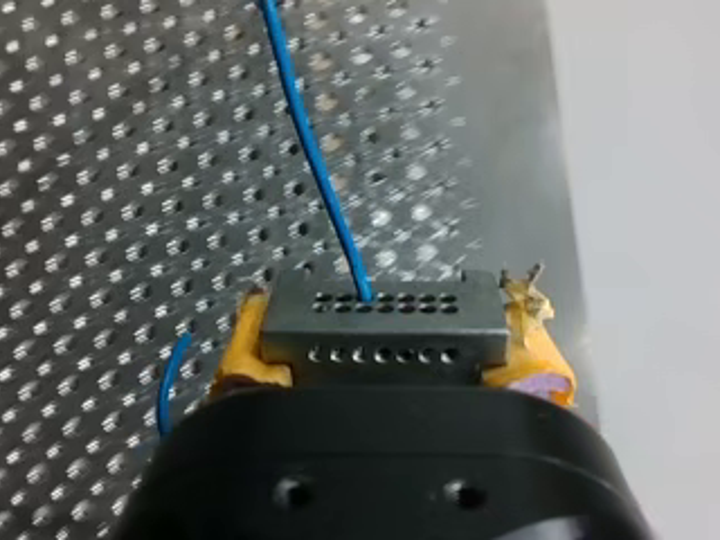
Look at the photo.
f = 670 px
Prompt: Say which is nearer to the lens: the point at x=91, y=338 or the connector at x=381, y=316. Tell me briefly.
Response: The nearer one is the connector at x=381, y=316.

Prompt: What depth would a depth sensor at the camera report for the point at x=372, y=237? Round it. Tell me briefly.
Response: Its depth is about 33cm.

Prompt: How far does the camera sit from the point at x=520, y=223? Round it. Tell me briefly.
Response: About 33cm.

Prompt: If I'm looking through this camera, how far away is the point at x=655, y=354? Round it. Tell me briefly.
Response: 32cm.

